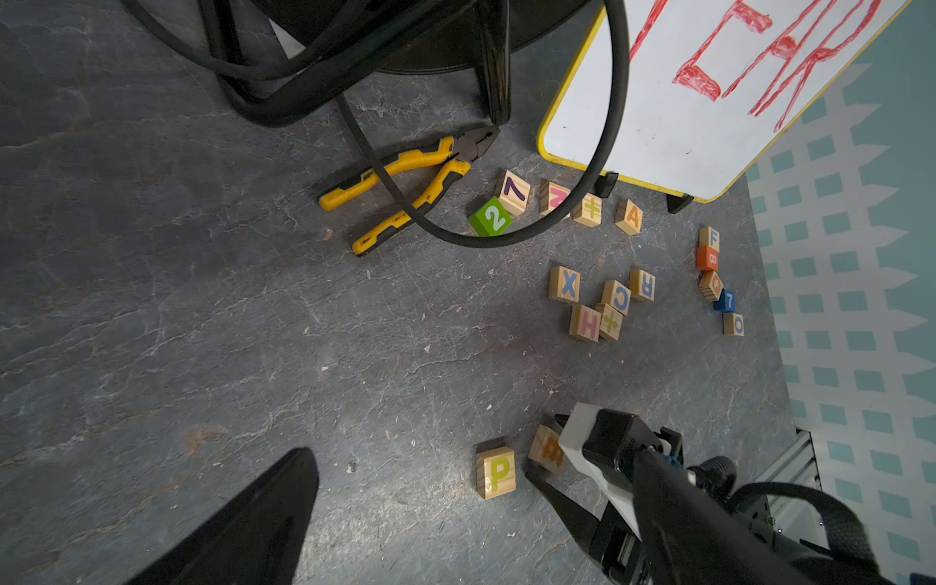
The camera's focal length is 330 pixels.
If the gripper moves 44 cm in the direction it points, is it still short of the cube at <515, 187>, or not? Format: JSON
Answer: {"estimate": false}
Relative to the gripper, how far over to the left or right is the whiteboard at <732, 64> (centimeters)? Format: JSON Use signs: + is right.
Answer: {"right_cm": 25.2}
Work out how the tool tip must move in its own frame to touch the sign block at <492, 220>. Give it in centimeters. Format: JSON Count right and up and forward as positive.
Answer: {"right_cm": 1.8, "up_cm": 0.3, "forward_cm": 22.3}
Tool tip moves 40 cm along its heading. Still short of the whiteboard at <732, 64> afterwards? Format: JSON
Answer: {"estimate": false}
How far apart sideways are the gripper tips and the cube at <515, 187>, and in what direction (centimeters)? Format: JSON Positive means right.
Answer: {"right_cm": 4.1}
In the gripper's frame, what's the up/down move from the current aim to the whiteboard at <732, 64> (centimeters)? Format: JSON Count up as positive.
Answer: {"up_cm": 12.4}
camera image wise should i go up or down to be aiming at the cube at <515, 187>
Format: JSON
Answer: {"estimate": "up"}
